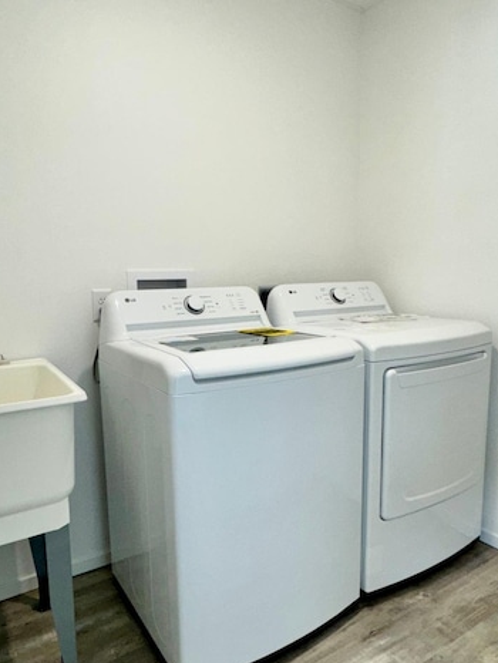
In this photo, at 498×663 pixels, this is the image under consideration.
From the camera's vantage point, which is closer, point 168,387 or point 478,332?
point 168,387

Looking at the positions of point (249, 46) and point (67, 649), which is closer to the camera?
point (67, 649)

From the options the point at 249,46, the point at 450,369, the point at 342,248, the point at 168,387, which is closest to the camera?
the point at 168,387

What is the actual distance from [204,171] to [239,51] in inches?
20.3

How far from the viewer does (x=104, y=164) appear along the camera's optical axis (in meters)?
1.69

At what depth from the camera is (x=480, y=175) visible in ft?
6.06

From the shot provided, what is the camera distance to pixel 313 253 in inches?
89.3

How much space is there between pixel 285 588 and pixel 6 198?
145 centimetres

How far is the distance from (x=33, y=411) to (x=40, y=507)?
0.25 m

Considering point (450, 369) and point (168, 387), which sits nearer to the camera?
point (168, 387)

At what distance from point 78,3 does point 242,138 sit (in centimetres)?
72

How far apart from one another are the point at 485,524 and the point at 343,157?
68.9 inches

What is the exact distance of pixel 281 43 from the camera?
206 centimetres

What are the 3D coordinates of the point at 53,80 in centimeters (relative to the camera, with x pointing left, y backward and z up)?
(64, -158, 82)

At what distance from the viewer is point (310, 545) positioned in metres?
1.34

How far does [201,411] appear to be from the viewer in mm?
1118

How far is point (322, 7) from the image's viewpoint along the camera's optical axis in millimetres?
2166

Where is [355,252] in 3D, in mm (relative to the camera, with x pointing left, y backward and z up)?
(-534, -2421, 394)

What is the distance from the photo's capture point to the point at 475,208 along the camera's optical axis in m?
1.87

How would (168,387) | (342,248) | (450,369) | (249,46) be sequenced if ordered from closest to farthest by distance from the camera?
(168,387) → (450,369) → (249,46) → (342,248)

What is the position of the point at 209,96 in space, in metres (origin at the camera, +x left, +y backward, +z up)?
(0.15, -1.89, 0.92)

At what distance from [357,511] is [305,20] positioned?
2026mm

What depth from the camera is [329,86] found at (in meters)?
2.23
